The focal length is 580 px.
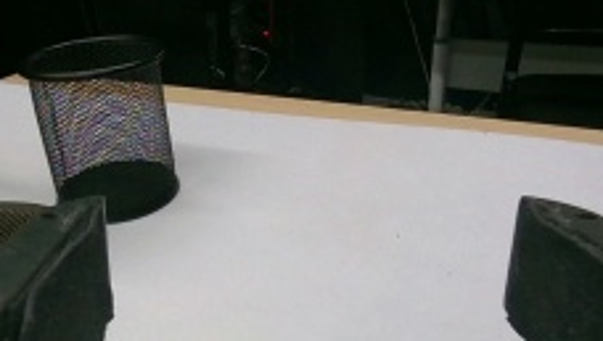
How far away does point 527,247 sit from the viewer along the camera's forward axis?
0.097 metres

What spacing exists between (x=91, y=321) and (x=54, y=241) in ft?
0.057

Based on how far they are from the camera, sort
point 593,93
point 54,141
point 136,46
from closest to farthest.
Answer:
point 54,141 < point 136,46 < point 593,93

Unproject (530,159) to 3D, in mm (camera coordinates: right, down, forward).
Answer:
(159, -7, 415)

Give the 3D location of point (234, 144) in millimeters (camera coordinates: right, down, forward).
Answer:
(-54, -21, 457)

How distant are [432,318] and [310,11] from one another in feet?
6.123

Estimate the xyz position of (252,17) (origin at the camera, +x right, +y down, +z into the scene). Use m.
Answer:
(-0.185, -0.566, 2.144)

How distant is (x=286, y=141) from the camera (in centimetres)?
46.0

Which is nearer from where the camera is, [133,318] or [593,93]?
[133,318]

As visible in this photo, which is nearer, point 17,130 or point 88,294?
point 88,294

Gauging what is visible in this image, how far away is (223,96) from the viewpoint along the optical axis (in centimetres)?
63.1

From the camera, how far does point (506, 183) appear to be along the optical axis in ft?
1.264

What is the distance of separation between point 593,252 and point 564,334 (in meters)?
0.015

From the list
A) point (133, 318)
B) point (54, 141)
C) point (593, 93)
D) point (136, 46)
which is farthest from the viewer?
point (593, 93)

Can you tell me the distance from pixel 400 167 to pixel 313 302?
0.521ft

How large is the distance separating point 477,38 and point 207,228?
1743mm

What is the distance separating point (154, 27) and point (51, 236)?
1729 millimetres

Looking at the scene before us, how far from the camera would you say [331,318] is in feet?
0.890

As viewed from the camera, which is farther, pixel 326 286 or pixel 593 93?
pixel 593 93

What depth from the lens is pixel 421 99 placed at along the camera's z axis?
2.186 meters

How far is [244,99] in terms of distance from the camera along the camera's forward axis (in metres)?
0.621

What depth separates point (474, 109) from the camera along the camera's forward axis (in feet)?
6.748

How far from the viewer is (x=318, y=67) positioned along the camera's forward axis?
2.082 meters
